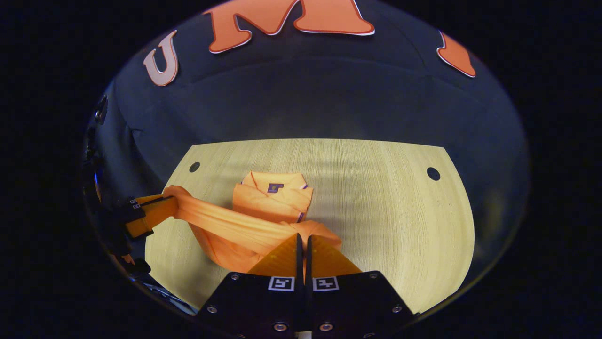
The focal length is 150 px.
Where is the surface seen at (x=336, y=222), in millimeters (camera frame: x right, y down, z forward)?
(78, 123, 311)

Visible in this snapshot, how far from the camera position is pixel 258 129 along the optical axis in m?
0.480

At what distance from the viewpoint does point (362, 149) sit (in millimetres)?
449

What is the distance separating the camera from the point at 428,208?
28.4 cm

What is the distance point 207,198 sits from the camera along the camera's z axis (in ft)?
1.276

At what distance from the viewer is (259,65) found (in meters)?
0.257

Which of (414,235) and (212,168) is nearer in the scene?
(414,235)

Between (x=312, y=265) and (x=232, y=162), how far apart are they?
0.479 meters

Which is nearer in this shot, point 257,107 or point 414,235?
point 414,235

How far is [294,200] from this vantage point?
0.357m

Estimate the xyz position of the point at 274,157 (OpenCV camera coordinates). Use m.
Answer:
(-0.086, -0.059, 0.475)

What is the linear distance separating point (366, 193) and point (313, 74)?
350mm

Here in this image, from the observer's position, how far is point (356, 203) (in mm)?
335

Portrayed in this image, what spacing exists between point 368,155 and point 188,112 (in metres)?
0.645

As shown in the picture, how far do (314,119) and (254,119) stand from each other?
0.189 meters

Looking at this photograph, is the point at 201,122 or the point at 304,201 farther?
the point at 201,122

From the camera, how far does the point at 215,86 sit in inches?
12.14

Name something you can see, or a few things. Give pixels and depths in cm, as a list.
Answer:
- orange shirt (273,207): 34.9 cm
- pale wooden table (385,212): 30.7 cm
